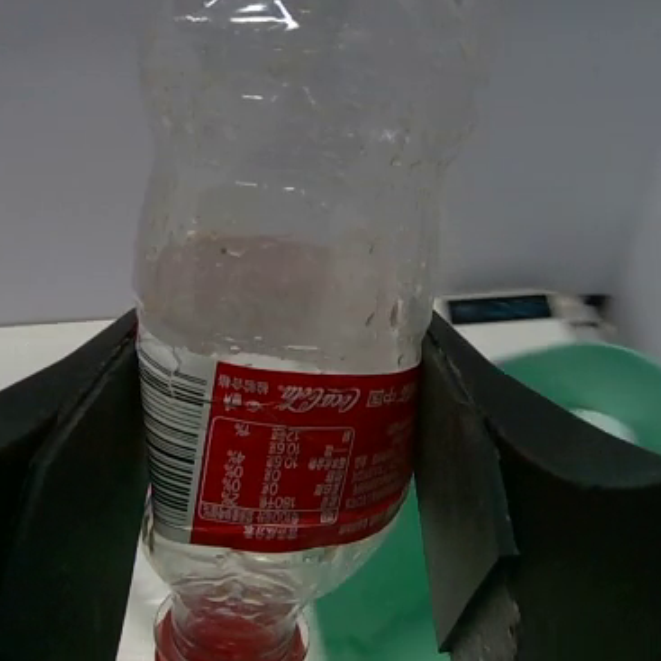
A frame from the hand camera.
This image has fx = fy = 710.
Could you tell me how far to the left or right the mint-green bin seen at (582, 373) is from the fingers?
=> right 14.3 cm
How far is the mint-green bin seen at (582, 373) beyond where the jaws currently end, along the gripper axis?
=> 9.6 cm
